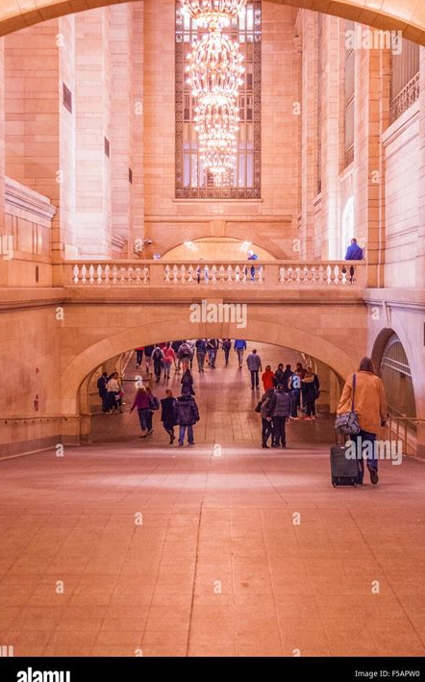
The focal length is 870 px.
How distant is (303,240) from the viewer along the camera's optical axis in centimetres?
3105

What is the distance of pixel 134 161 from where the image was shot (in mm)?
33564

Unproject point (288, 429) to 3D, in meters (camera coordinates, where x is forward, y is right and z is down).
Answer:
(19.62, 1.73, 2.00)

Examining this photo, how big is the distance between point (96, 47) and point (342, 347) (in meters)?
11.4

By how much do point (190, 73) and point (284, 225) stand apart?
50.8ft

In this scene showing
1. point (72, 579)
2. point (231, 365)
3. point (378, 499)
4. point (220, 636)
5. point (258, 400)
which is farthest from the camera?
point (231, 365)

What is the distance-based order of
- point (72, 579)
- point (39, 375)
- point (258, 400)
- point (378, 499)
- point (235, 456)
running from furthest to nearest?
point (258, 400) > point (39, 375) > point (235, 456) > point (378, 499) > point (72, 579)

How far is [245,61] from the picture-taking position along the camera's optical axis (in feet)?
112

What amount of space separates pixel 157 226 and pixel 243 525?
1145 inches

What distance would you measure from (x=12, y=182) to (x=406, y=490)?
9240mm

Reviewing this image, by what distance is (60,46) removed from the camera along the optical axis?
1821 centimetres

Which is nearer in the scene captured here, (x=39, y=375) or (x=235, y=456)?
(x=235, y=456)

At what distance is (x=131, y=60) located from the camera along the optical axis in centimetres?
3120

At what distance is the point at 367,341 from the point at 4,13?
12338 mm

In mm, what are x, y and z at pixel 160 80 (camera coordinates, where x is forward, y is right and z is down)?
(34049, -2057, -10230)

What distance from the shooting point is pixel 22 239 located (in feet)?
52.6

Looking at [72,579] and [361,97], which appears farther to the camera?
[361,97]

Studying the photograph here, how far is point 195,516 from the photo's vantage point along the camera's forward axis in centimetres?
681

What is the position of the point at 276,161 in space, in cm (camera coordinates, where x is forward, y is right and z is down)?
(3471, 256, -720)

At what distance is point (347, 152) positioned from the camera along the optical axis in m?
24.0

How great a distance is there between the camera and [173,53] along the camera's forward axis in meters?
33.9

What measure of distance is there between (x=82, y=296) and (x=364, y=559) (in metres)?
13.4

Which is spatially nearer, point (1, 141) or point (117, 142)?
point (1, 141)
